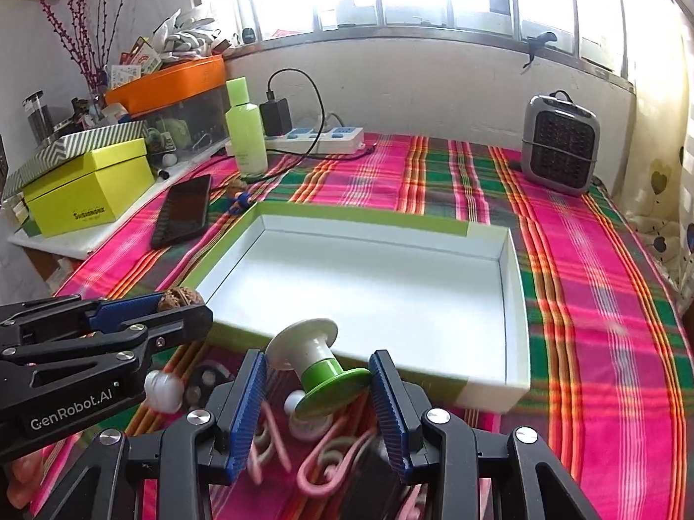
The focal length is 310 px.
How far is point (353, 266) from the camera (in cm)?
26.1
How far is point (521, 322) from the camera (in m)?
0.16
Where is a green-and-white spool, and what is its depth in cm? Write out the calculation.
Pixel: (317, 361)
Endpoints: (287, 326), (341, 408)
Size in pixels = √((341 - 287)² + (408 - 326)²) = 98 px
Real size ≈ 3.8 cm
Distance from the camera = focal length × real size / size in pixels = 310 × 3.8 / 98 = 12.0 cm
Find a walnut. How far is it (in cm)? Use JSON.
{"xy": [180, 297], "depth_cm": 15.8}
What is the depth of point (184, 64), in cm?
44.2
